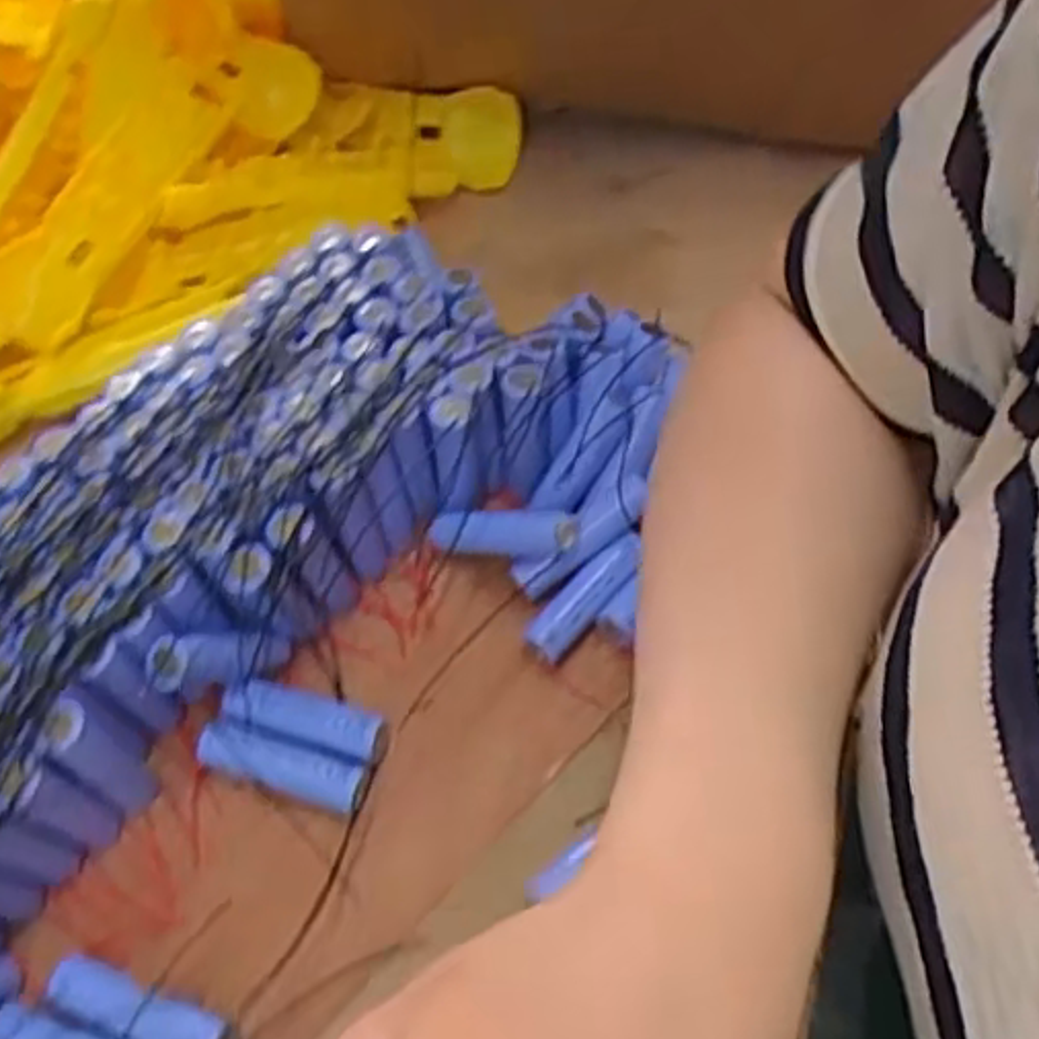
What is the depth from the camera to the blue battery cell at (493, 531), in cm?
48.7
